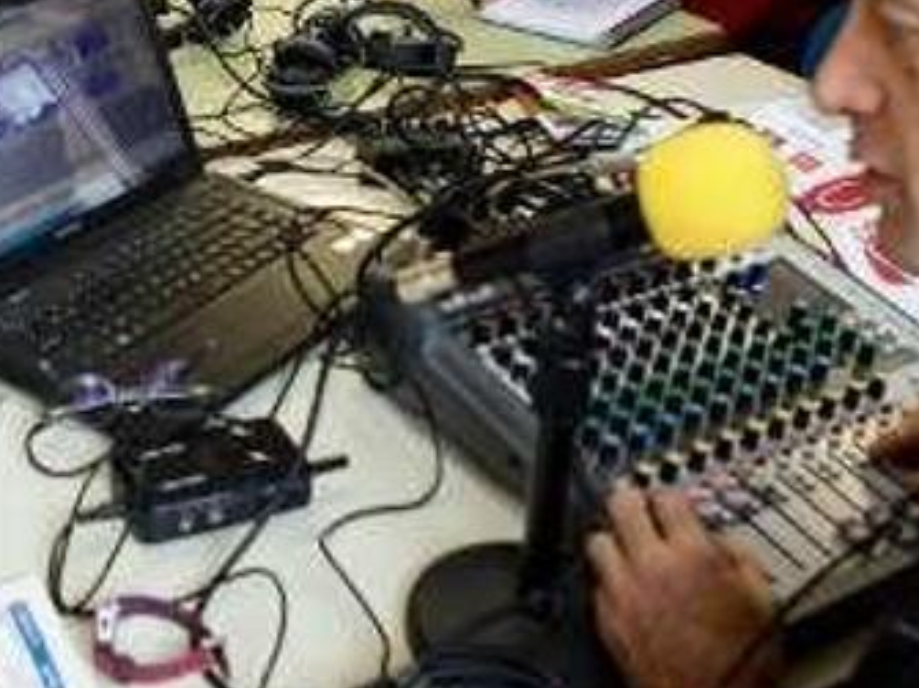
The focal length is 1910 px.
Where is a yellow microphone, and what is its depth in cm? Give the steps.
Pixel: (657, 215)
Edge pixels: (396, 291), (780, 168)
Span in the image = √((780 - 396)² + (291 - 168)²) = 403 px
Physical span ≈ 19.3 cm
Depth = focal length × physical span / span in the image = 1910 × 19.3 / 403 = 91.5 cm
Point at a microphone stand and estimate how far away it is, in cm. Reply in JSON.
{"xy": [539, 566], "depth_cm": 102.2}
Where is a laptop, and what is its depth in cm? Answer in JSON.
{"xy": [72, 193], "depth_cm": 136.2}
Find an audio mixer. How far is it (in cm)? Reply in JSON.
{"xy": [703, 404], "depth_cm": 113.9}
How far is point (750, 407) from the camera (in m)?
1.147
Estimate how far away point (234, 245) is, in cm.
138.6
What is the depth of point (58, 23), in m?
1.366
